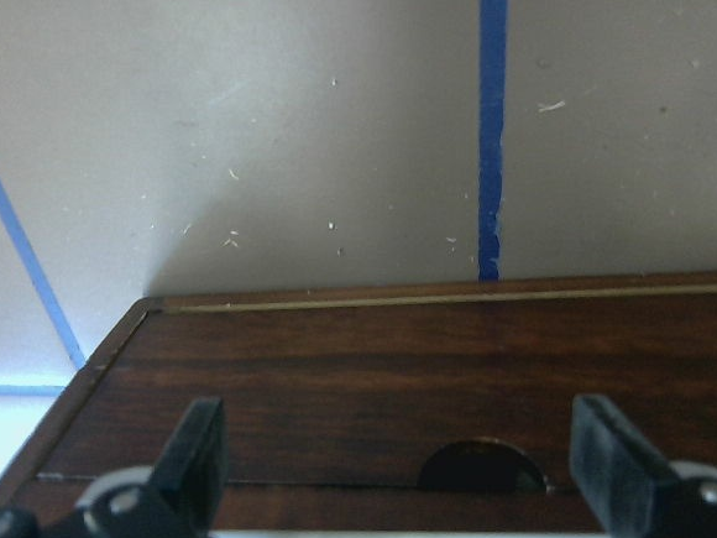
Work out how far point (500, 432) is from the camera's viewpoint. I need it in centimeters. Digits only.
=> 20.1
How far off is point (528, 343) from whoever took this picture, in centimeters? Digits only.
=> 23.7
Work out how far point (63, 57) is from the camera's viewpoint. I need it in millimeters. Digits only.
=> 246
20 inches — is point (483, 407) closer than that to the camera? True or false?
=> True.
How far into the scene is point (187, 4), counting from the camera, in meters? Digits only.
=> 0.226
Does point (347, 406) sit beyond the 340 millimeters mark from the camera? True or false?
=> False.
